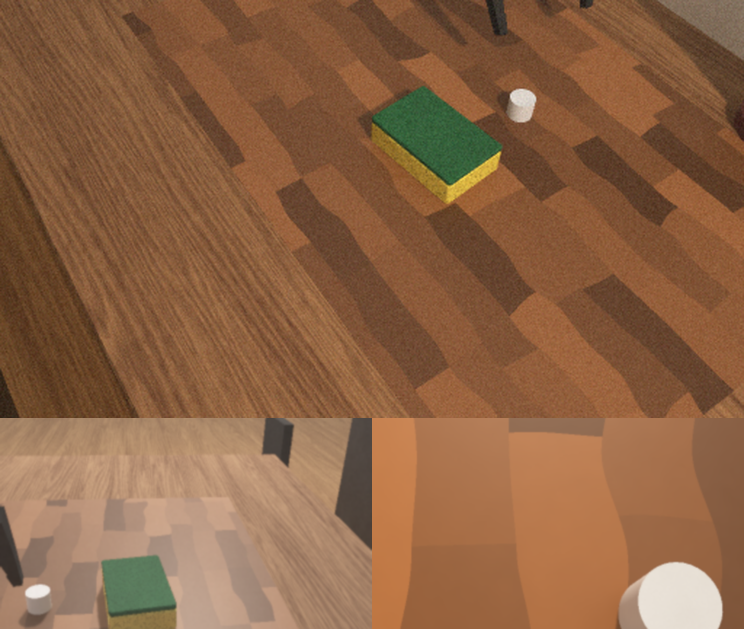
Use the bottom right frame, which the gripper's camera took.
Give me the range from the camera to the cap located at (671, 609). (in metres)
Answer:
0.200 m.
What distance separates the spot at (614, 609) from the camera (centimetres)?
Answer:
21.8 cm.
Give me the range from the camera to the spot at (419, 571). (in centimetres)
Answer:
21.0 cm.
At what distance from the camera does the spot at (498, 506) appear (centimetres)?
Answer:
22.1 cm.
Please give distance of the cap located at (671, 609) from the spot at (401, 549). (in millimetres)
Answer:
84 mm.
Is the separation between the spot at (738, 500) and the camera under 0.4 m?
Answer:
Yes.
